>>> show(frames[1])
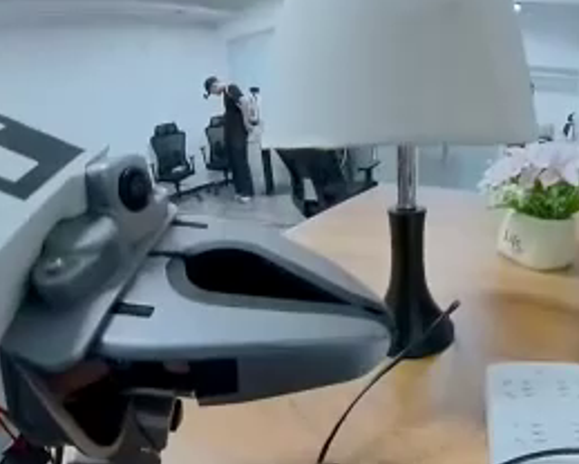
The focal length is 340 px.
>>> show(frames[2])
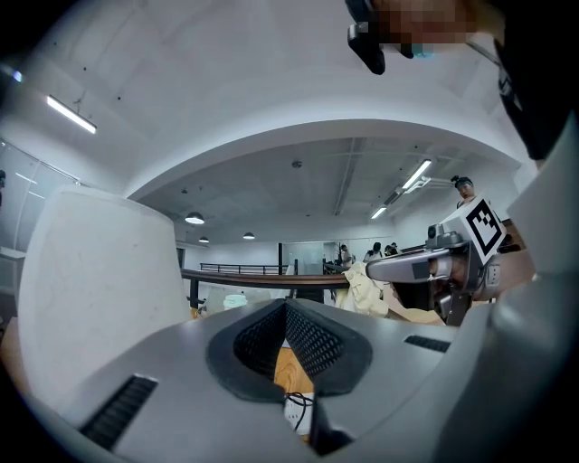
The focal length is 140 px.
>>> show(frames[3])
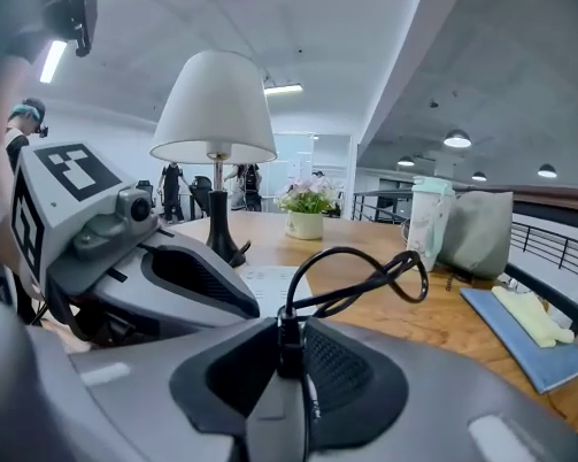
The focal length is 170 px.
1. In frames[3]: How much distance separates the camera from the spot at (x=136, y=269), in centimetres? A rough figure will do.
9 centimetres
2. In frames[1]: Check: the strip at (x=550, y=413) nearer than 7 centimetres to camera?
No
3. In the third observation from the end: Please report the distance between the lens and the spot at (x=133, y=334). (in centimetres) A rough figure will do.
11 centimetres
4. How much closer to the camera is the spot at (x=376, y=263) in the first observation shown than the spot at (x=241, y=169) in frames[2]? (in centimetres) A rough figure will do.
253 centimetres
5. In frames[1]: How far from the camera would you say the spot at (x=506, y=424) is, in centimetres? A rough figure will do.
17 centimetres
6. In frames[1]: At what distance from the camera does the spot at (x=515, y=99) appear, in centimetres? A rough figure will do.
17 centimetres
